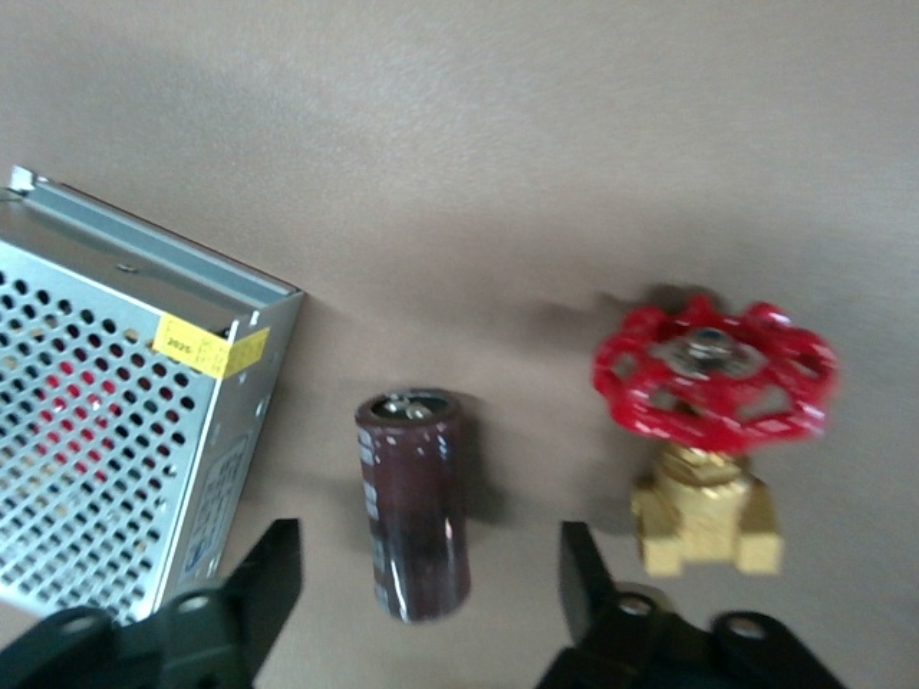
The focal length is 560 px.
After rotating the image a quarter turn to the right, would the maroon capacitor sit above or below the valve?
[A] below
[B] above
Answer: B
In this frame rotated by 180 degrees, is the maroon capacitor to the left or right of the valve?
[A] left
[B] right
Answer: B
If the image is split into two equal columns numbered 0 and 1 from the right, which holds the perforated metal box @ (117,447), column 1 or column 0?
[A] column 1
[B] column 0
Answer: A
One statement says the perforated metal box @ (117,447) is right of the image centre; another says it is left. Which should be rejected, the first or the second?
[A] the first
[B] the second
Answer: A
